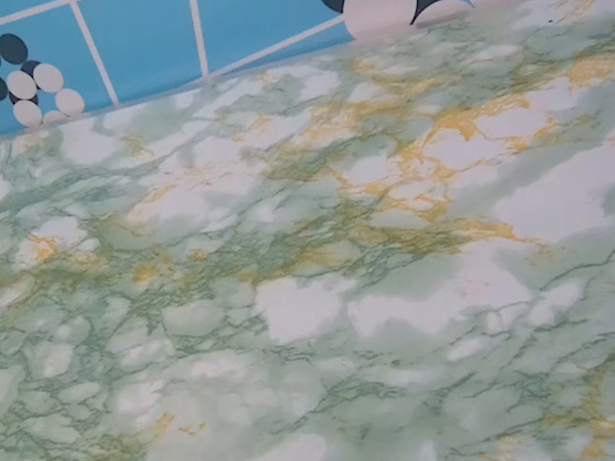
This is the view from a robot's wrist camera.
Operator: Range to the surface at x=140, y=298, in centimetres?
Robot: It's roughly 35.6 cm from the lens.
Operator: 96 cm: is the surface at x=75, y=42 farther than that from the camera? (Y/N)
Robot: N.
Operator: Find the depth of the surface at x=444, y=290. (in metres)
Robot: The surface at x=444, y=290 sits about 0.316 m away.
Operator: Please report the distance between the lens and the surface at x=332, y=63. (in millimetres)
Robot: Looks like 468 mm.
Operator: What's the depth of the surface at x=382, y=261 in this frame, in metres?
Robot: The depth is 0.337 m.
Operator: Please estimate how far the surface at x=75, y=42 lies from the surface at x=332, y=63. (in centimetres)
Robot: Close to 21.1 cm.
